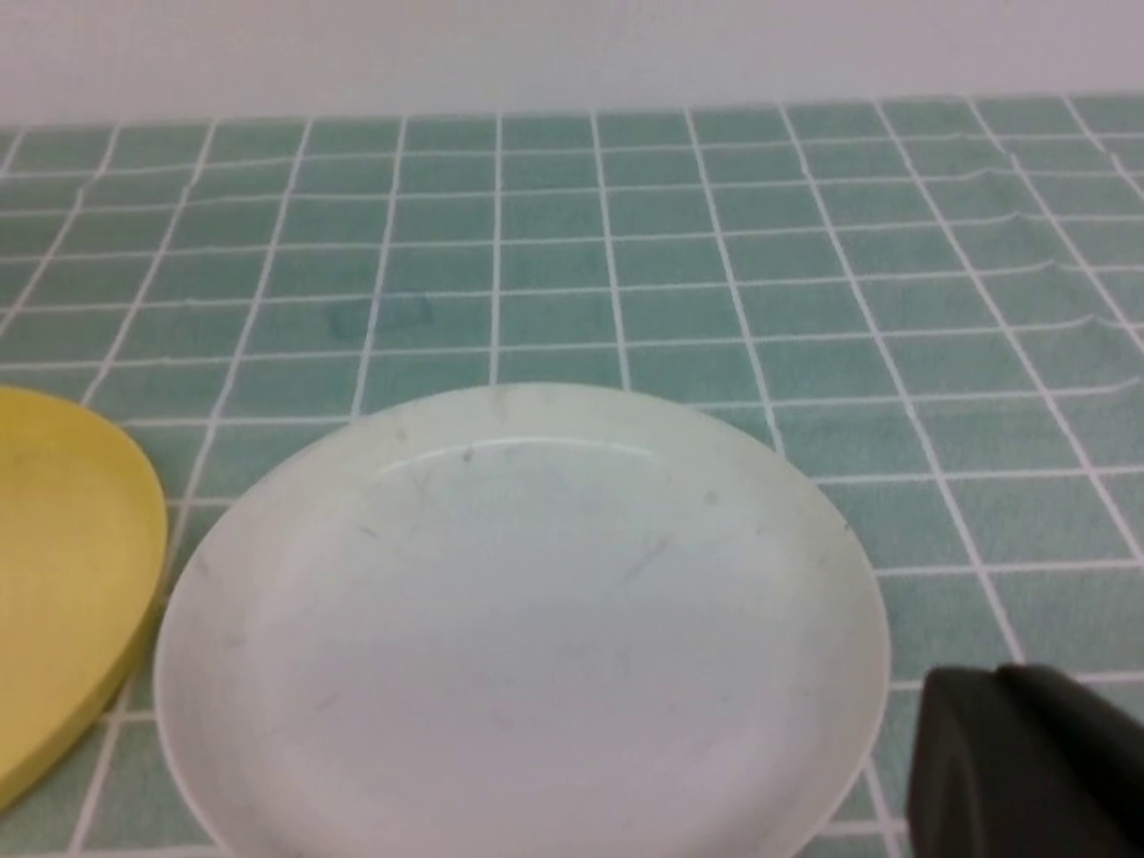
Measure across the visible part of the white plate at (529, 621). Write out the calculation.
Physical span ≈ 19.7 cm
Edges: (165, 621), (885, 621)
Span in the image = 885 - 165 = 720 px
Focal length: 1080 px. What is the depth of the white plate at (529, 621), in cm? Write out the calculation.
Depth = focal length · physical span / span in the image = 1080 · 19.7 / 720 = 29.6 cm
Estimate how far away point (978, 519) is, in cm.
35.6
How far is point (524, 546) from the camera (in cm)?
34.0
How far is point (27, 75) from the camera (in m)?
0.56
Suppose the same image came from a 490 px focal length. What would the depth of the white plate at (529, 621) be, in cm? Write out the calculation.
Depth = focal length · physical span / span in the image = 490 · 19.7 / 720 = 13.4 cm
